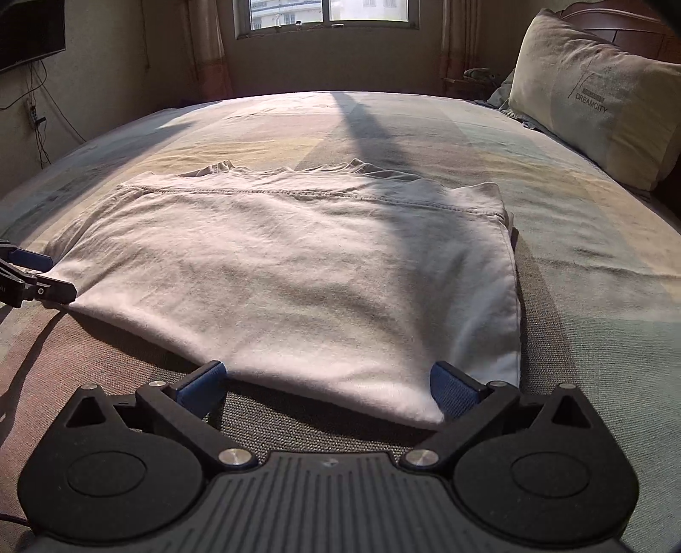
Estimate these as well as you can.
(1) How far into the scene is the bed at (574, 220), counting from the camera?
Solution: Approx. 26.9 cm
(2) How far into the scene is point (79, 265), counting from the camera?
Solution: Approx. 24.1 cm
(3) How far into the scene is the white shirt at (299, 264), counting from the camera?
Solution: Approx. 20.8 cm
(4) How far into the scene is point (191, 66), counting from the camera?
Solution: Approx. 190.0 cm
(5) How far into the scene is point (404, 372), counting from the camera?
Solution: Approx. 14.3 cm
